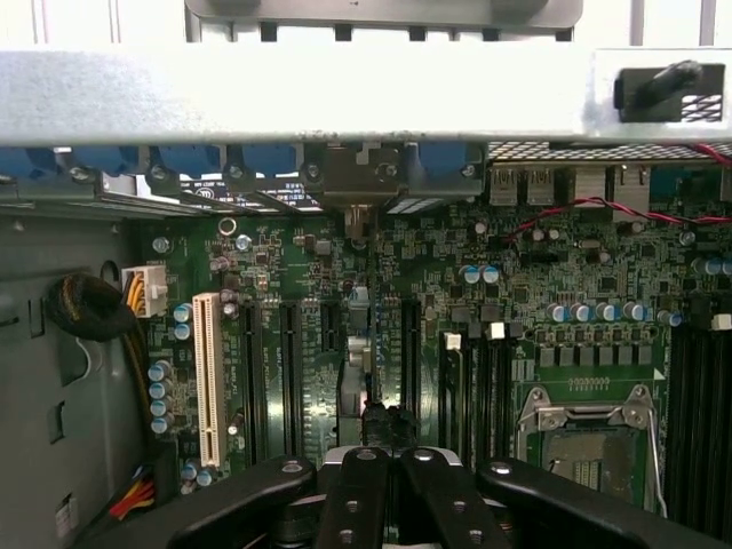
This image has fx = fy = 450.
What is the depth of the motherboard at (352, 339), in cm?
23.7
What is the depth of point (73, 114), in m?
0.076
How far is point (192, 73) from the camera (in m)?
0.076
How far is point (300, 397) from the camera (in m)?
0.234
